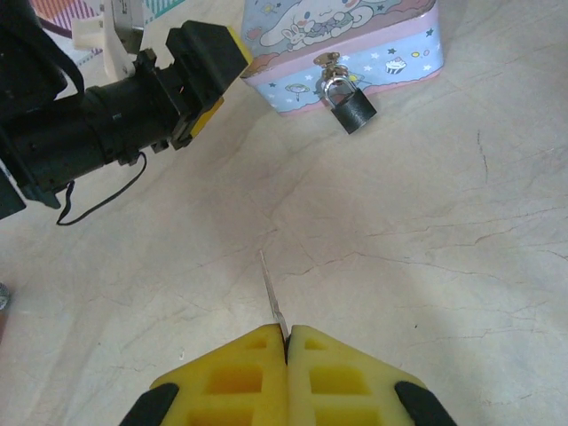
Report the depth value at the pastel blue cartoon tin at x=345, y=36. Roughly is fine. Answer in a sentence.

In this image, the depth of the pastel blue cartoon tin at x=345, y=36 is roughly 11 in.

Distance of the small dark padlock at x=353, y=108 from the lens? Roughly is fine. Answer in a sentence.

The camera is separated from the small dark padlock at x=353, y=108 by 12 in.

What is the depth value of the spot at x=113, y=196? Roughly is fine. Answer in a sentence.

From the lens, the spot at x=113, y=196 is about 19 in away.

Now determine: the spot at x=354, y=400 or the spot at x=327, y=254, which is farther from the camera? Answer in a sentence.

When the spot at x=354, y=400 and the spot at x=327, y=254 are compared by camera distance, the farther is the spot at x=327, y=254.

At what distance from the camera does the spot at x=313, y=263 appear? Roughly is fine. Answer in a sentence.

In this image, the depth of the spot at x=313, y=263 is roughly 12 in.

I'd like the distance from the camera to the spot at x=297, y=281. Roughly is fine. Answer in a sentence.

The estimated depth of the spot at x=297, y=281 from the camera is 12 in.

